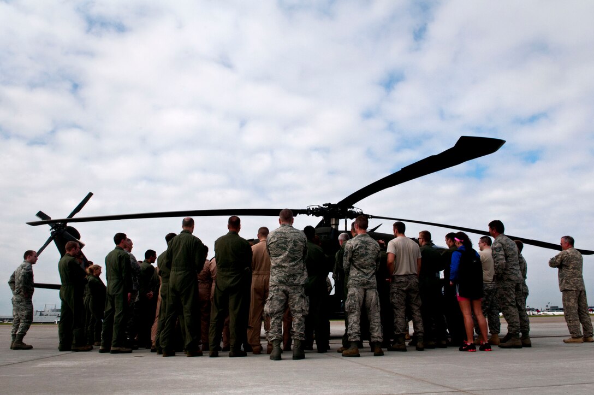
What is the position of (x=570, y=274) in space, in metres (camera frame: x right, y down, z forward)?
(4.58, 1.29, 7.96)

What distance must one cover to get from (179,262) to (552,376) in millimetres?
4487

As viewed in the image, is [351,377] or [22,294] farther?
[22,294]

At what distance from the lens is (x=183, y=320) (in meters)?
6.30

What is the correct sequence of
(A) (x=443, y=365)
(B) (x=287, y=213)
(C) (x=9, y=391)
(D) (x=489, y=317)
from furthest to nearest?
(D) (x=489, y=317) → (B) (x=287, y=213) → (A) (x=443, y=365) → (C) (x=9, y=391)

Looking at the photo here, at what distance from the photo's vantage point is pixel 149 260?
8.13m

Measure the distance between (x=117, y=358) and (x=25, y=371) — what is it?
150cm

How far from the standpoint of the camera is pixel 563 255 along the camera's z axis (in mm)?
8023

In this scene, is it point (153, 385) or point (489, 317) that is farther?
point (489, 317)

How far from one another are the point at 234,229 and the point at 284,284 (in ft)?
3.83

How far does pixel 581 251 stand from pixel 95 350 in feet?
28.7

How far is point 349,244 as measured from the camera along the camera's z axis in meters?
6.13

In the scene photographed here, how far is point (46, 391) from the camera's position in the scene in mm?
3340

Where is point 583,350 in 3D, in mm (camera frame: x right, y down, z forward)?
(3646, 1947, 6043)

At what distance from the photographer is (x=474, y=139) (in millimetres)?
5223

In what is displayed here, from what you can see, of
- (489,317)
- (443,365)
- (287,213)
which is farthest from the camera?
(489,317)

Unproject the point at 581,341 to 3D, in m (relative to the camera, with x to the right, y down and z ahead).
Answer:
(4.49, 2.27, 7.49)

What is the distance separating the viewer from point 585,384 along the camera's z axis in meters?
3.35

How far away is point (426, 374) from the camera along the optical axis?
3.97m

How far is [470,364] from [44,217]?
1195 cm

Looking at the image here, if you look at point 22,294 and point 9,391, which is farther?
point 22,294

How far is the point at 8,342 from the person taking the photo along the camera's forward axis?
9164mm

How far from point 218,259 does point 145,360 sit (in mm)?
1511
